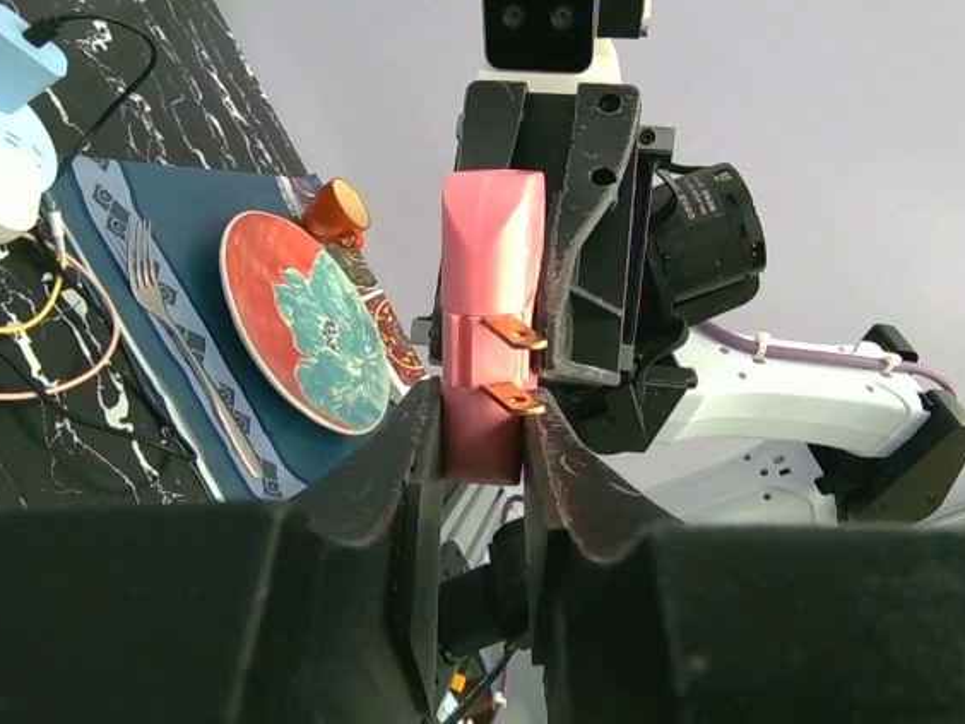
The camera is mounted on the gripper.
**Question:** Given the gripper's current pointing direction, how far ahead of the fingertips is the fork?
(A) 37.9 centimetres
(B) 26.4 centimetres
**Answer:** (B) 26.4 centimetres

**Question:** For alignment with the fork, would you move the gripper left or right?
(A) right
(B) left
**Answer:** (B) left

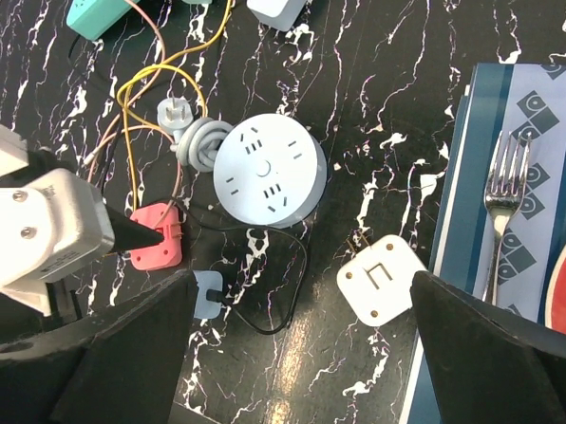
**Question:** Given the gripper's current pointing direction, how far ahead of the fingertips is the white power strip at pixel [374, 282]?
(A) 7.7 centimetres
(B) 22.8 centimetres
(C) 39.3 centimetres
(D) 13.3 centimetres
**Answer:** (A) 7.7 centimetres

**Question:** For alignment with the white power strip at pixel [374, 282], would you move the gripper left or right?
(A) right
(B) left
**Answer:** (A) right

